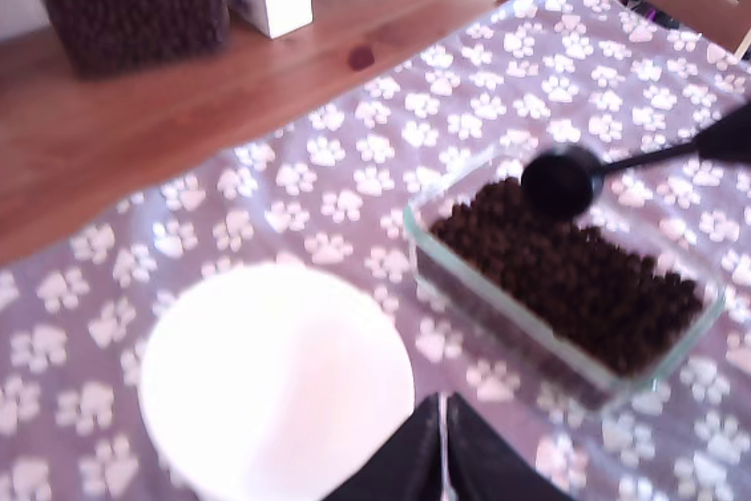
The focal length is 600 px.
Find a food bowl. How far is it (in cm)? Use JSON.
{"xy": [275, 384], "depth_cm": 32.2}
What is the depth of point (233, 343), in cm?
31.4
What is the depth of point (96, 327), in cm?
38.0
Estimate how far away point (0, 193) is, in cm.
44.5
